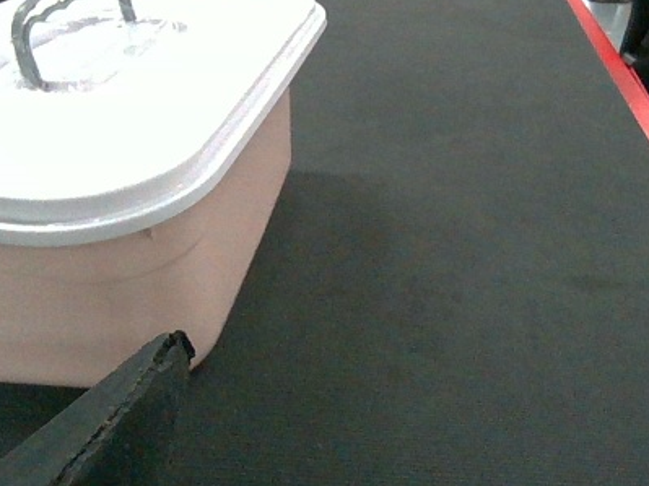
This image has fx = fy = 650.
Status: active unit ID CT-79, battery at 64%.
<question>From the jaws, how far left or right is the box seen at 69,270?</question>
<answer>15.7 cm left</answer>
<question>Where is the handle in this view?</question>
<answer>The handle is on top of the white lid.</answer>
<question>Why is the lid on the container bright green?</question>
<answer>It isn't green; it's white.</answer>
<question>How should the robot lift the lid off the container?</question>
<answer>Grip it by the handle on top and raise it straight up gently.</answer>
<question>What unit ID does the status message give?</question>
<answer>CT-79</answer>
